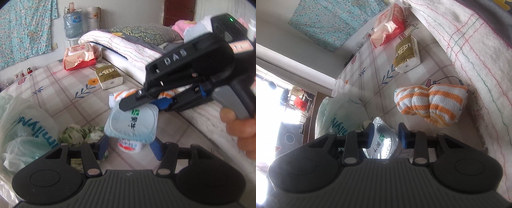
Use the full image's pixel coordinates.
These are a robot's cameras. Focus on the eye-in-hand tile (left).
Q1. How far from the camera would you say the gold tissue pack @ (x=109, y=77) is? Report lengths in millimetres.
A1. 285

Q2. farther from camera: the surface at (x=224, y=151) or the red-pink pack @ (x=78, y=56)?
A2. red-pink pack @ (x=78, y=56)

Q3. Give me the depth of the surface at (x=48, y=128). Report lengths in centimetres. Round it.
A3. 15

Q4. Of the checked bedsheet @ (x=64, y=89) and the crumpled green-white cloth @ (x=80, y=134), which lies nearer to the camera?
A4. crumpled green-white cloth

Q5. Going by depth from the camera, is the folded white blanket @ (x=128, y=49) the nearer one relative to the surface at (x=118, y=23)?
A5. yes

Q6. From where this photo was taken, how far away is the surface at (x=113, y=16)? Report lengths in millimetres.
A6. 1599

